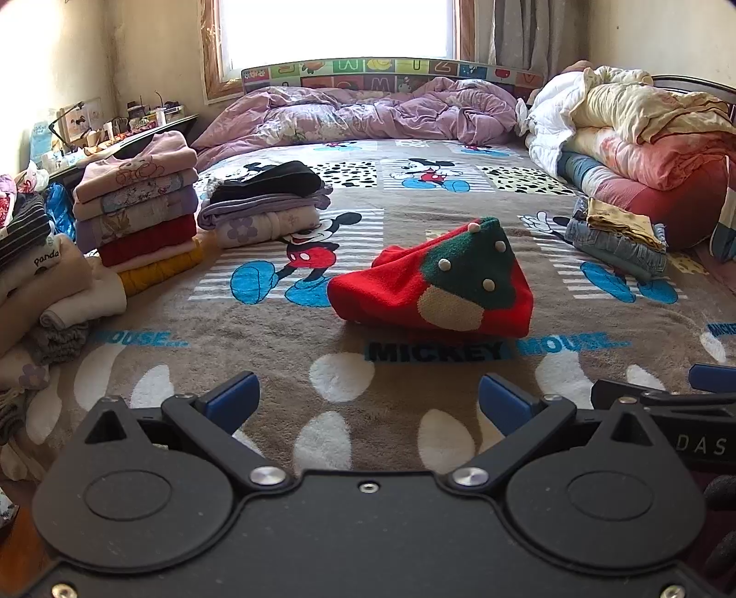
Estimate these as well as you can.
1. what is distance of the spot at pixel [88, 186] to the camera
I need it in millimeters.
About 367 mm.
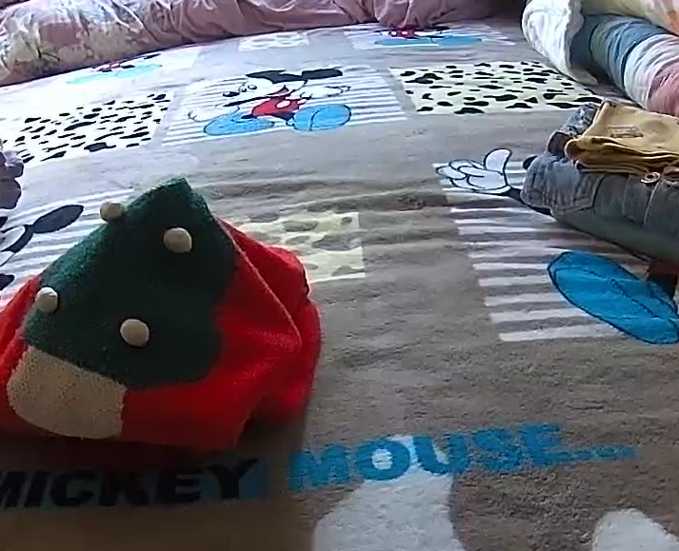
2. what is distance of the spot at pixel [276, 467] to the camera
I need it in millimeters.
About 366 mm.
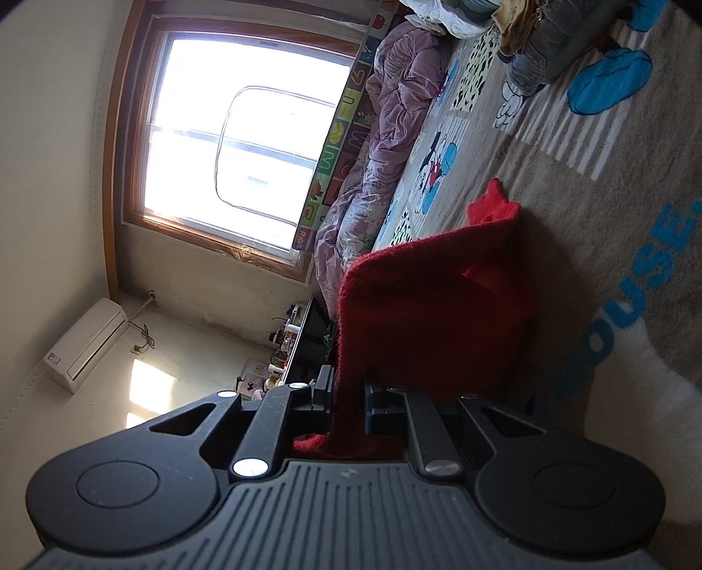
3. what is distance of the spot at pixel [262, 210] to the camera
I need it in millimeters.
About 2036 mm.
